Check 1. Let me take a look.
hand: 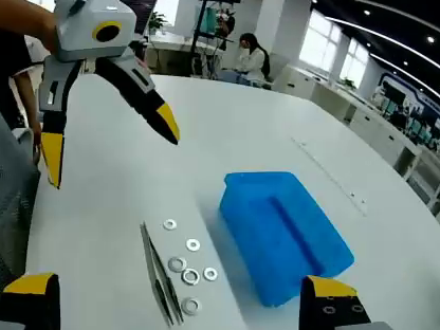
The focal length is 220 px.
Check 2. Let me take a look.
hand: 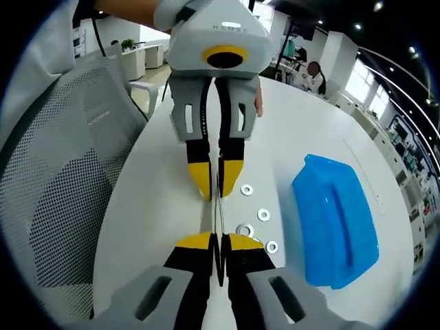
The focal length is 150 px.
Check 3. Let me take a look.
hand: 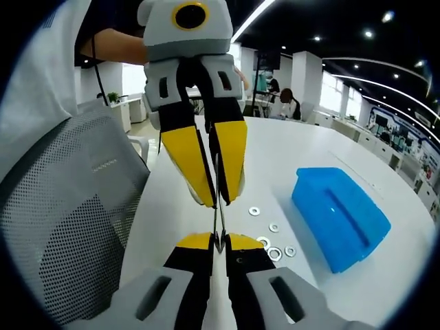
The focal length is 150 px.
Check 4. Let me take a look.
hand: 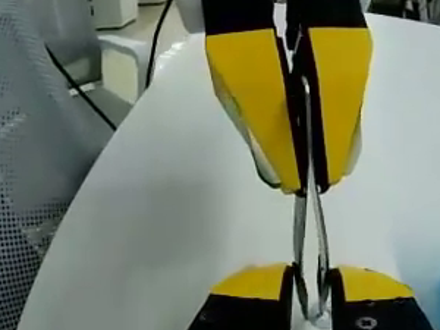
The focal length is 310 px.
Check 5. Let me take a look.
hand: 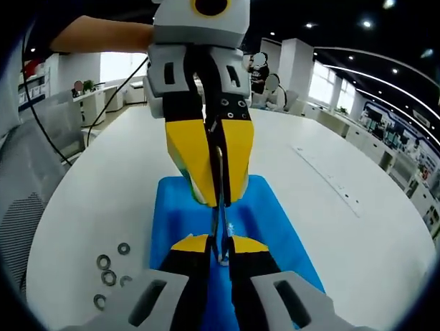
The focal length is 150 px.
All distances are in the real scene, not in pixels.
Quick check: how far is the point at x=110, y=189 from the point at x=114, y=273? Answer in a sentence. distance from the point at x=110, y=189 to the point at x=114, y=273 is roughly 0.5 feet
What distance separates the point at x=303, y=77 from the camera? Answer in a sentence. The estimated depth of the point at x=303, y=77 from the camera is 10.6 feet.
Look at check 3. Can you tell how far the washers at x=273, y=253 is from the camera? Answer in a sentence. The range from the camera to the washers at x=273, y=253 is 0.5 feet.
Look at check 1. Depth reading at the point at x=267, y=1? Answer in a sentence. The z-distance from the camera to the point at x=267, y=1 is 11.6 feet.
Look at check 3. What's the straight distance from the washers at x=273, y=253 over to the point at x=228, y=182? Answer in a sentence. The direct distance between the washers at x=273, y=253 and the point at x=228, y=182 works out to 0.4 feet.
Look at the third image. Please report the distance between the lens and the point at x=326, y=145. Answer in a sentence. The point at x=326, y=145 sits 1.7 feet from the camera.
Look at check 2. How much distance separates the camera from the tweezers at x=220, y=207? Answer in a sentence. By my estimate, the tweezers at x=220, y=207 are 0.5 feet from the camera.
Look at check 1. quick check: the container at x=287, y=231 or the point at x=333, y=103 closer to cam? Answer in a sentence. Of the container at x=287, y=231 and the point at x=333, y=103, the shallower in depth is the container at x=287, y=231.
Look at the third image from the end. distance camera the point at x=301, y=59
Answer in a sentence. The depth at the point at x=301, y=59 is 9.3 feet.
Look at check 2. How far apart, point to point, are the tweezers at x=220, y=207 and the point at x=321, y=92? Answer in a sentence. The straight-line distance between the tweezers at x=220, y=207 and the point at x=321, y=92 is 7.9 feet.
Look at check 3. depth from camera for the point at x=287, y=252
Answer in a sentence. By my estimate, the point at x=287, y=252 is 0.5 feet from the camera.
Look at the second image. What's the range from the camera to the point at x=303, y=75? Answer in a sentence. The point at x=303, y=75 appears at a camera distance of 5.3 feet.
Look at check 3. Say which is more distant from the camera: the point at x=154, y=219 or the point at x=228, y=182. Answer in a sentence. Of the point at x=154, y=219 and the point at x=228, y=182, the camera is farther from the point at x=154, y=219.
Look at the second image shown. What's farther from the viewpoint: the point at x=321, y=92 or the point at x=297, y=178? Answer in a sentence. Given the point at x=321, y=92 and the point at x=297, y=178, the farther one from the lens is the point at x=321, y=92.
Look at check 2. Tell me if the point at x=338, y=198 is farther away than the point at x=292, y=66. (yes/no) No
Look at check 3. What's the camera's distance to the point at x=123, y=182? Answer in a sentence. The point at x=123, y=182 is at a depth of 0.7 feet.
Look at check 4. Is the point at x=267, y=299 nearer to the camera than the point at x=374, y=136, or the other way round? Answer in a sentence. For the point at x=374, y=136 versus the point at x=267, y=299, closer to the camera is the point at x=267, y=299.
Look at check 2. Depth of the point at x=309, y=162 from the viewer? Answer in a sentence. By my estimate, the point at x=309, y=162 is 0.5 feet from the camera.
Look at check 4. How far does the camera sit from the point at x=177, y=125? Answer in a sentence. The point at x=177, y=125 has a depth from the camera of 0.9 feet.
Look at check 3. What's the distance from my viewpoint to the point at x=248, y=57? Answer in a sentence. The z-distance from the camera to the point at x=248, y=57 is 11.1 feet.
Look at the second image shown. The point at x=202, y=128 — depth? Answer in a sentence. By my estimate, the point at x=202, y=128 is 0.4 feet from the camera.
